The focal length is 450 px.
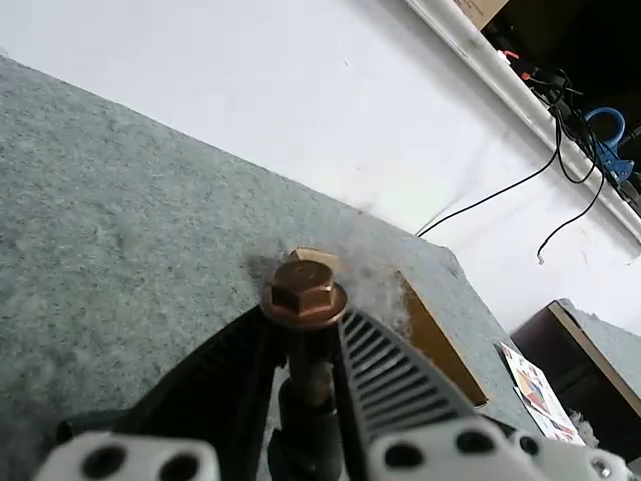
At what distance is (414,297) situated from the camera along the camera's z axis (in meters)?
0.446

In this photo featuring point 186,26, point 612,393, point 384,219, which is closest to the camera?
point 186,26

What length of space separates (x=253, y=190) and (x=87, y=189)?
18.5cm

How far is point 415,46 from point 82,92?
1.095 feet

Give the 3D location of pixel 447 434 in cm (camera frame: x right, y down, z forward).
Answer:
(2.1, 3.2, 7.4)

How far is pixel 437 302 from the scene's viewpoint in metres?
0.587

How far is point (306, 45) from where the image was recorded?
447 millimetres

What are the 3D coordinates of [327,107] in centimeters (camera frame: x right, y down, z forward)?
(0.7, -15.0, 50.7)

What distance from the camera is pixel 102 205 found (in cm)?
31.0

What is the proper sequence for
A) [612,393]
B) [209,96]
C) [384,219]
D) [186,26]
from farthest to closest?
[612,393], [384,219], [209,96], [186,26]

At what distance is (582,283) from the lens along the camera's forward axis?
3.402ft

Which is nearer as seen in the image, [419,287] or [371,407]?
[371,407]

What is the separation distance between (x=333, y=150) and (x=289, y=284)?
46.4 cm

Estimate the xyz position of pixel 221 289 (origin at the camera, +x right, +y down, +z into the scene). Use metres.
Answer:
(-0.072, 0.034, 0.327)

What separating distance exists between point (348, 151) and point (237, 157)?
14.2 centimetres

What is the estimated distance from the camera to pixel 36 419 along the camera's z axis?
0.190 meters

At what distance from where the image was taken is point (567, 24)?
24.72 inches

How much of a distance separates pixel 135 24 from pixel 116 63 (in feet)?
0.127

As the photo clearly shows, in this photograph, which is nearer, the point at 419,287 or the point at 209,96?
the point at 209,96

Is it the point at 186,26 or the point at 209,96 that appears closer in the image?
the point at 186,26

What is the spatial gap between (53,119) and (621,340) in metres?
1.332

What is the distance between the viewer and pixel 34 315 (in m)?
0.223

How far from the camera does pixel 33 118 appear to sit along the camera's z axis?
0.328m
